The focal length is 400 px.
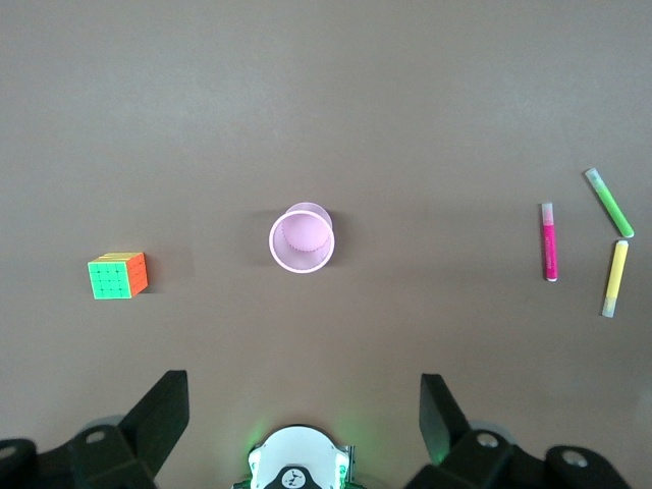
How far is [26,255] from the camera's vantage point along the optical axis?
66.0 centimetres

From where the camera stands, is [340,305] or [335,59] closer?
[335,59]

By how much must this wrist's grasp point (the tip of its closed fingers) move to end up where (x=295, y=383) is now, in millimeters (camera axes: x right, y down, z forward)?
(-49, 179, 543)

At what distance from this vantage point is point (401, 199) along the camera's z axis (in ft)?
2.057

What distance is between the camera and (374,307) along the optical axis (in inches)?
26.40

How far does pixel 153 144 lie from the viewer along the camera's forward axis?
614 millimetres

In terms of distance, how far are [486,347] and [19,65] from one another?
0.869 meters

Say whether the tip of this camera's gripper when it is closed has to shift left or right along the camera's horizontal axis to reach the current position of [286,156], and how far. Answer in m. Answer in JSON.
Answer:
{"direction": "left", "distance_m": 0.055}

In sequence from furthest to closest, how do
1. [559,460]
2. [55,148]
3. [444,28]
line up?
1. [55,148]
2. [444,28]
3. [559,460]

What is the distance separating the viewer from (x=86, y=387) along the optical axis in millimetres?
719

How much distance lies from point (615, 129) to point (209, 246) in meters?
0.661

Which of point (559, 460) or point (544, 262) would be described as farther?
point (544, 262)

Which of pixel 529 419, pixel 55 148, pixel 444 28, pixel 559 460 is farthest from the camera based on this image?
pixel 529 419

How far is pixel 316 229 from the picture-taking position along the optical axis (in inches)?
24.70

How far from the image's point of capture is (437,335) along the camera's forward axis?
68.1 cm

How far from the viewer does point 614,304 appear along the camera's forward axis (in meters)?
0.652

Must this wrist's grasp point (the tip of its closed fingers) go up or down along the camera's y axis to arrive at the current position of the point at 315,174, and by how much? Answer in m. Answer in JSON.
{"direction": "up", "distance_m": 0.179}

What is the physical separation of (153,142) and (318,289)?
1.155 ft

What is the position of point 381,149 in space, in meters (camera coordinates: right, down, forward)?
(0.081, -0.154, 0.609)

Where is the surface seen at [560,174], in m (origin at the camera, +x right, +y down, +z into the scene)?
(0.363, -0.116, 0.614)

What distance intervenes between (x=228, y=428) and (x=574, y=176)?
0.736 meters

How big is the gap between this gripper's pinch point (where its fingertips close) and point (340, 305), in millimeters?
508

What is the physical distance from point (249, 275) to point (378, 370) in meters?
0.282

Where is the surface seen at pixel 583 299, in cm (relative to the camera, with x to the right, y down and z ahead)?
(42.9, 8.5, 66.1)

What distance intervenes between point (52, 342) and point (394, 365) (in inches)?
24.04

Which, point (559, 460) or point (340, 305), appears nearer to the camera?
point (559, 460)

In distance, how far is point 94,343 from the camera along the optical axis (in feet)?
2.286
